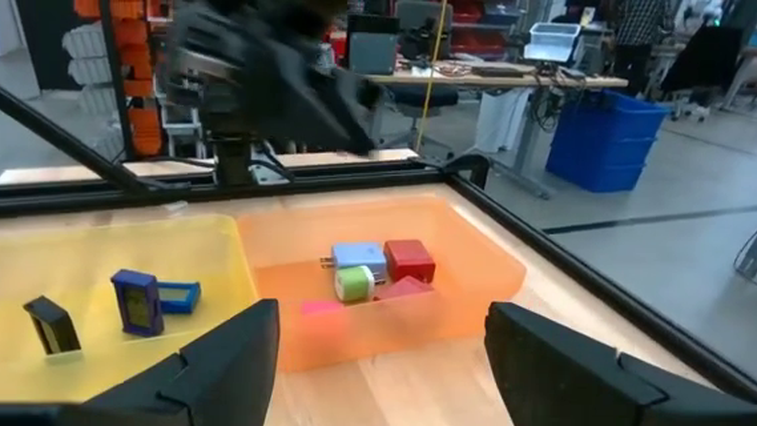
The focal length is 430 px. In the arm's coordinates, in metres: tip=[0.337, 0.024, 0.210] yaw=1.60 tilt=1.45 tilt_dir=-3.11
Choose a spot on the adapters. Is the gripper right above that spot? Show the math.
Adapters: at (379, 266)
Spot straight below the gripper: below the image
Gap right in the image ≈ 0.037 m
Gap up in the image ≈ 0.323 m
Image right, in the arm's axes = (cos(yaw), sin(yaw)) = (cos(1.60), sin(1.60)) = (-0.029, 1.000)
Image up, in the arm's axes = (-sin(yaw), cos(yaw)) = (-1.000, -0.029)
Move = gap right × image right + gap up × image up = 0.037 × (-0.029, 1.000) + 0.323 × (-1.000, -0.029) = (-0.324, 0.028) m
Goal = tip + move = (0.337, 0.024) + (-0.324, 0.028) = (0.013, 0.052) m
Distance to move = √((-0.324)² + 0.028²) = 0.325 m
Lined up (within 0.02 m)? 0.325 ≥ 0.02, so no
